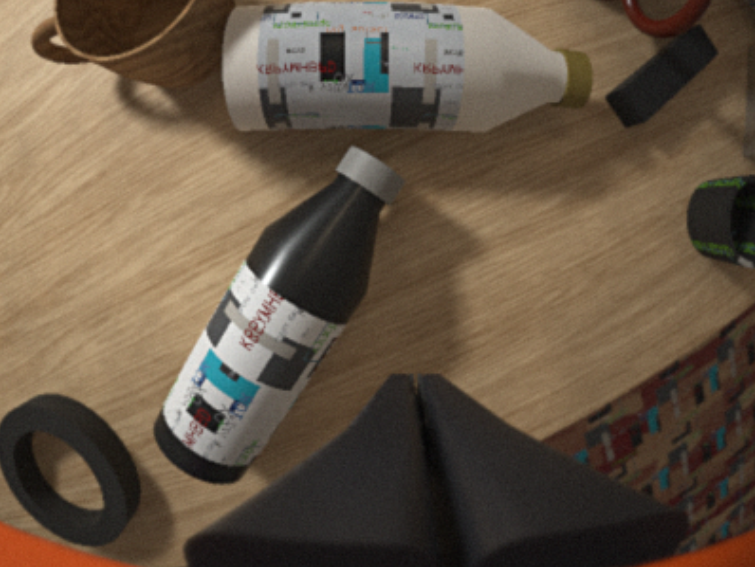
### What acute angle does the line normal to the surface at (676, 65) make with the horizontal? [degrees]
90

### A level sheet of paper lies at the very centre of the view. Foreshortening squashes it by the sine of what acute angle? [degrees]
81

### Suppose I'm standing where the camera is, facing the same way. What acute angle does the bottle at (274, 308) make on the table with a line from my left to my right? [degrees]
57

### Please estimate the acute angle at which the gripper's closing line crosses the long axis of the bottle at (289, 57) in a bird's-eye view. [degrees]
0

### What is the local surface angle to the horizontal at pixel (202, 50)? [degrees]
86

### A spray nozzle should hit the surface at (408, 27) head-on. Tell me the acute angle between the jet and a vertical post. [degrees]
15

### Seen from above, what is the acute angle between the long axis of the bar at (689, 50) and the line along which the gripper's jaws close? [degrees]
39

